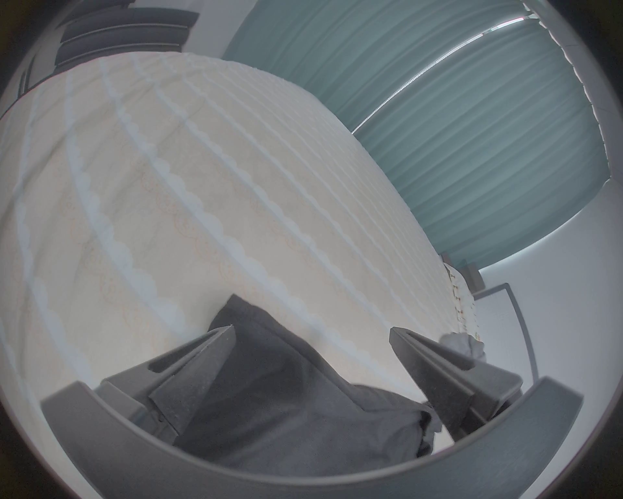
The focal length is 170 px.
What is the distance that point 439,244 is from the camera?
133.2cm

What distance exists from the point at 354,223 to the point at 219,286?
0.275 m

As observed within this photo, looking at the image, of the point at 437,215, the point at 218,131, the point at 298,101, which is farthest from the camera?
the point at 437,215

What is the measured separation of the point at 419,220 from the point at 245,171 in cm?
149.1

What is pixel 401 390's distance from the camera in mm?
210

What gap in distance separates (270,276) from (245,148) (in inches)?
7.63

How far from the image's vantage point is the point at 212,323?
11.2 centimetres

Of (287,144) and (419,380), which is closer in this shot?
(419,380)

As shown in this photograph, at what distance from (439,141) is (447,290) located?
39.62 inches

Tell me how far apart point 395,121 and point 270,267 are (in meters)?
1.358

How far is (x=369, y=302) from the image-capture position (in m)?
0.251

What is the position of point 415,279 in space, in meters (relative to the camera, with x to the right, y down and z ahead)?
(0.314, 0.089, 0.454)

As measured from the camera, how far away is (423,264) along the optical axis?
606mm

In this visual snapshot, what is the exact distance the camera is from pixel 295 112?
436 millimetres

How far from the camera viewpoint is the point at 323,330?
175 mm

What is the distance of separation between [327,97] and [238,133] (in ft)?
4.115

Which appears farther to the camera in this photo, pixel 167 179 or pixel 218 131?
pixel 218 131

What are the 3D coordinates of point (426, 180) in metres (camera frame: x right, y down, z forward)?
(0.881, -0.527, 1.069)

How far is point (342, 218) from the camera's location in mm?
310

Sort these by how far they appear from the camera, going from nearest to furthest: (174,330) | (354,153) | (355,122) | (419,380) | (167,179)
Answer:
(419,380)
(174,330)
(167,179)
(354,153)
(355,122)

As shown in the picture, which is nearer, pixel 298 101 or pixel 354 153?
pixel 298 101

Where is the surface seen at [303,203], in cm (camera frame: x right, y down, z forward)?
(-1.0, -7.0, 25.1)

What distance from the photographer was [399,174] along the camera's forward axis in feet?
3.713
